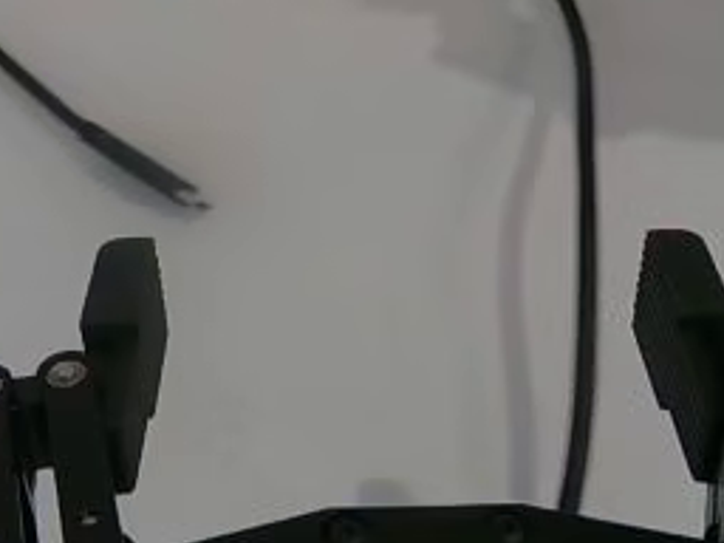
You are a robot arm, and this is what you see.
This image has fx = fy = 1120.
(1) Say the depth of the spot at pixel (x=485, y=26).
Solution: Somewhere near 31.5 cm.
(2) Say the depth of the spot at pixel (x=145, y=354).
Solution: Somewhere near 15.5 cm.
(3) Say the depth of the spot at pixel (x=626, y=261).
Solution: Somewhere near 27.4 cm.
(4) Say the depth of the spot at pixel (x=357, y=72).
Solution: Somewhere near 30.7 cm.
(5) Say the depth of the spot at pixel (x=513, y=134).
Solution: Somewhere near 29.5 cm.
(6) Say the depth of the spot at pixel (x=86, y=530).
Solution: Somewhere near 12.6 cm.
